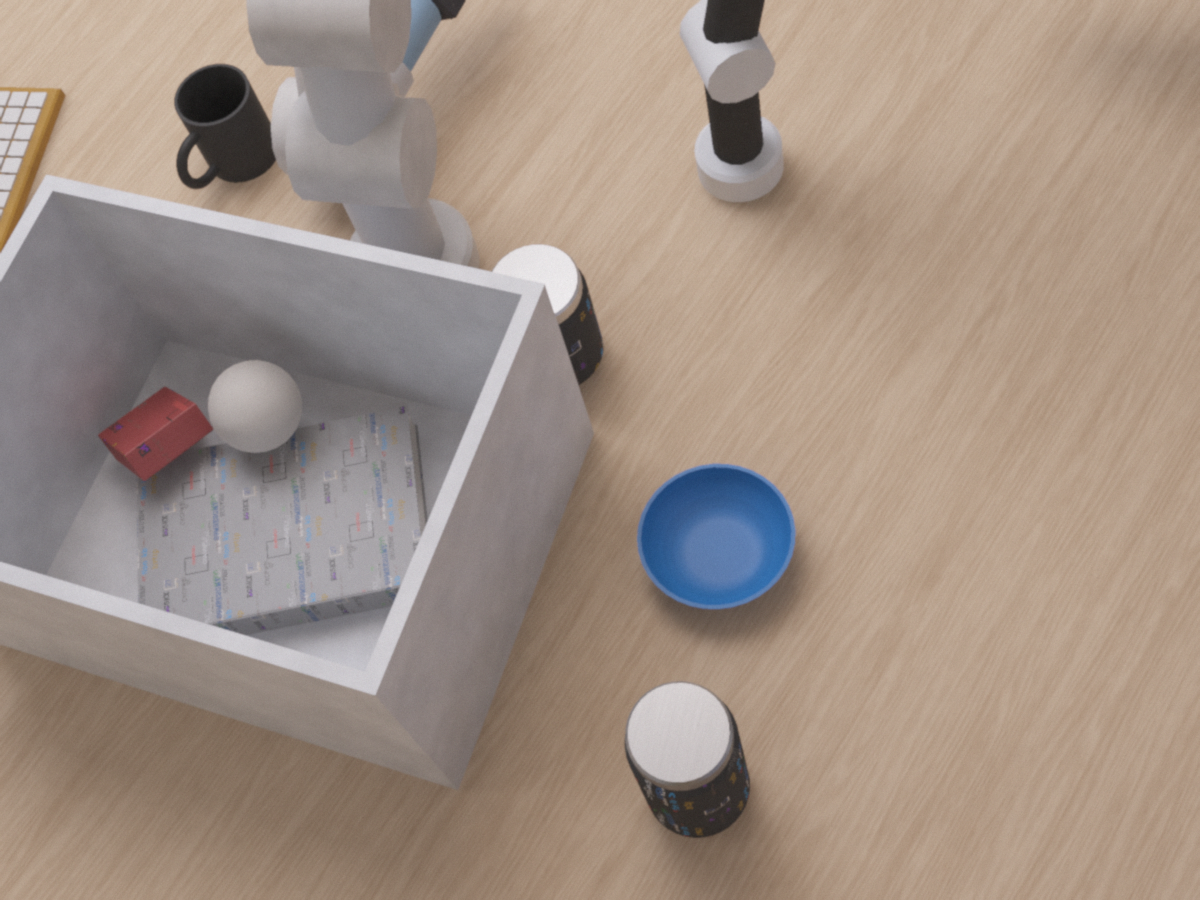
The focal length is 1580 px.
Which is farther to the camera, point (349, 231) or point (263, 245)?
point (349, 231)

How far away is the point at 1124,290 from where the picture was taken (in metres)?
1.246

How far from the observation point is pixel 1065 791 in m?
1.080

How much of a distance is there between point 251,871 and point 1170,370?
0.780 metres

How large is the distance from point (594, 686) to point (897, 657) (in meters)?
0.221

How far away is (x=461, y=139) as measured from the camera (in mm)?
1413

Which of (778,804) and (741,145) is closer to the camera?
(778,804)

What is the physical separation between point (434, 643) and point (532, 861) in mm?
195

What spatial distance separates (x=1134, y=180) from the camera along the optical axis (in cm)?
129.0

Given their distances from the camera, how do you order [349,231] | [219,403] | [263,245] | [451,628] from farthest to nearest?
[349,231]
[219,403]
[263,245]
[451,628]

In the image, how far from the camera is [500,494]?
1080 mm

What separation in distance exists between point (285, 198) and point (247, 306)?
0.688 feet

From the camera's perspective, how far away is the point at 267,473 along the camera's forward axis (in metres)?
1.245

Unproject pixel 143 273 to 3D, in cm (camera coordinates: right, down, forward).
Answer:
(-35.9, -13.9, 124.6)

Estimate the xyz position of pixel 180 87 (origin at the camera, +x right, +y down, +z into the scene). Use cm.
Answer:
(-36.6, -31.6, 138.1)

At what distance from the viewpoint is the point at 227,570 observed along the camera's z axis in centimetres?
121.1

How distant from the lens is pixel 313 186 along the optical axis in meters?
1.191
